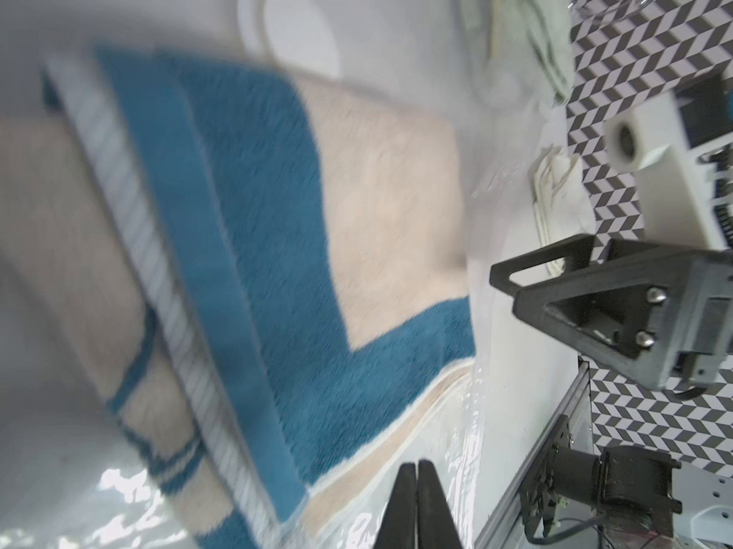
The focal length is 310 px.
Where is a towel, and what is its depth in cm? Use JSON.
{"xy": [279, 189], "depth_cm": 10.8}
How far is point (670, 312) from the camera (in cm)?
15.1
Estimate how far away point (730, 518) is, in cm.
31.6
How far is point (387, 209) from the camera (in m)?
0.15
